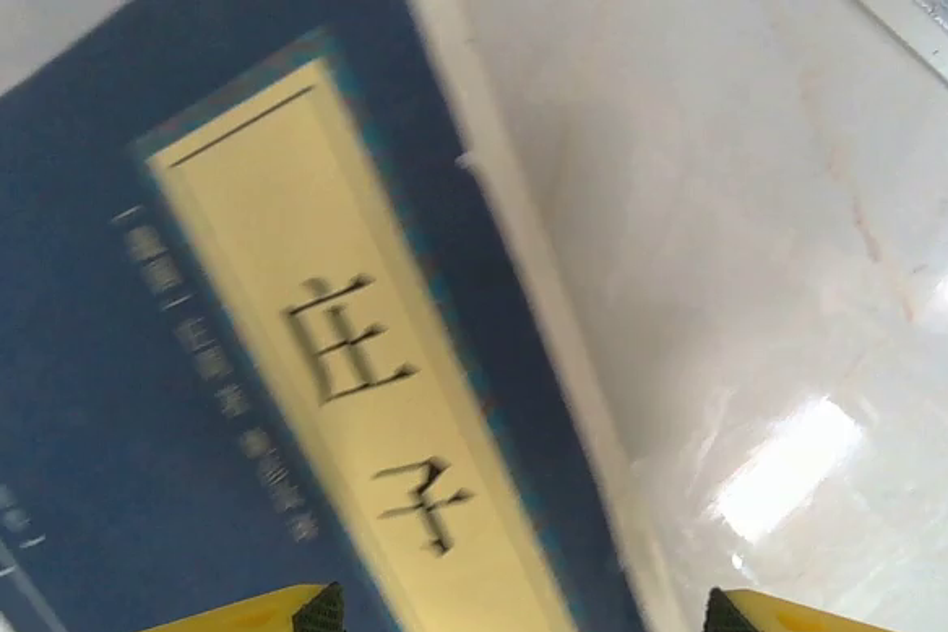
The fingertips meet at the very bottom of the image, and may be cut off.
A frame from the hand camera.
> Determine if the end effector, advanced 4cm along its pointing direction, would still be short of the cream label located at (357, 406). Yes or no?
no
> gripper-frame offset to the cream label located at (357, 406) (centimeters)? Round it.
left 3cm, then up 2cm, then forward 2cm
